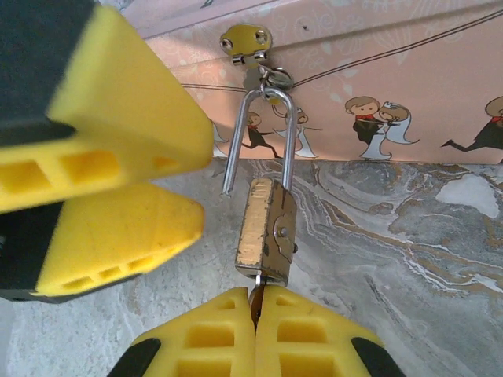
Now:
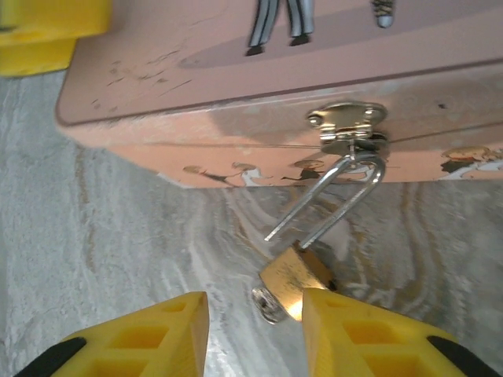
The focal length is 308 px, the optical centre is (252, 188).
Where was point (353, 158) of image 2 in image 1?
moved
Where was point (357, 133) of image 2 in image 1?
moved
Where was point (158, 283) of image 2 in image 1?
hidden
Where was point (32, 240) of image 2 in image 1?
hidden
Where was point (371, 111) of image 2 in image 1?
moved
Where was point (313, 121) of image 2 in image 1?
moved
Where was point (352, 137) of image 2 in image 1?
moved
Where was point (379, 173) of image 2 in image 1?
moved
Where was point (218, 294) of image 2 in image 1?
[331, 299]
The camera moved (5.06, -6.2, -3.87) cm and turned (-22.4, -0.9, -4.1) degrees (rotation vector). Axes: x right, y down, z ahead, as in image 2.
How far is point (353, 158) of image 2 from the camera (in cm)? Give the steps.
Match in image 1: it moved, so can't triangulate
Estimated depth ≈ 10.2 cm
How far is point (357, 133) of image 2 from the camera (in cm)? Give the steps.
Match in image 1: it moved, so can't triangulate
Estimated depth ≈ 9.3 cm
